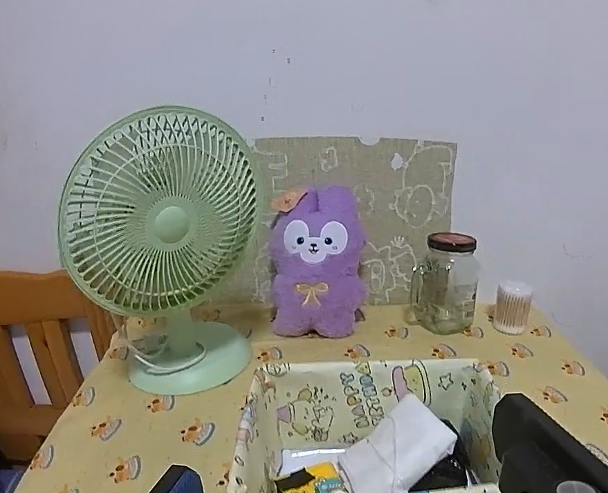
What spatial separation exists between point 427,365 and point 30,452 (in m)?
0.950

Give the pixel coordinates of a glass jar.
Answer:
[447, 284]

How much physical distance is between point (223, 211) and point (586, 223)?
0.644 metres

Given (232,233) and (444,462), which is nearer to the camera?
(444,462)

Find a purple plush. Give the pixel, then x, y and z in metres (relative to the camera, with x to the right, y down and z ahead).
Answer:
(314, 263), at (0.015, 0.024, 0.596)

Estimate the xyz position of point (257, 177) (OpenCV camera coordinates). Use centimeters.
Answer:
(-5.1, -7.7, 46.2)

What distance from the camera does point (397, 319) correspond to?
658 mm

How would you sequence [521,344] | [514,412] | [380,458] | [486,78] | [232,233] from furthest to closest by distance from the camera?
[486,78] → [521,344] → [232,233] → [380,458] → [514,412]

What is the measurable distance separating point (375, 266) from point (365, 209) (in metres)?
0.099

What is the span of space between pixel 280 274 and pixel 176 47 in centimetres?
41.0

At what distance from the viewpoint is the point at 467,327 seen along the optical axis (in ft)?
2.002

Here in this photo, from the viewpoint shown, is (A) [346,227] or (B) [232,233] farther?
(A) [346,227]

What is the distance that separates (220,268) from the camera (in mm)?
465

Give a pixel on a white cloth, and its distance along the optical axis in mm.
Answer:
[397,449], 288 mm

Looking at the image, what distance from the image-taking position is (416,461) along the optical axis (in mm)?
270

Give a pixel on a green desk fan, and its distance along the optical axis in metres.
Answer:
(162, 239), 0.392 metres

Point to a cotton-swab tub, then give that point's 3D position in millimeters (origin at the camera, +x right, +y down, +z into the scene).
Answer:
(512, 308), at (316, 85, 588)

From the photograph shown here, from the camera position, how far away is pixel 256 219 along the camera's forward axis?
477 millimetres

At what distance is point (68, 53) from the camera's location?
1.992 ft

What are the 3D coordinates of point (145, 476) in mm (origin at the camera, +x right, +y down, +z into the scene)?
(-161, 207, 344)

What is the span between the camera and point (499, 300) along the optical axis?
60.7 centimetres

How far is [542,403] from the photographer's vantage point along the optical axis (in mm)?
410
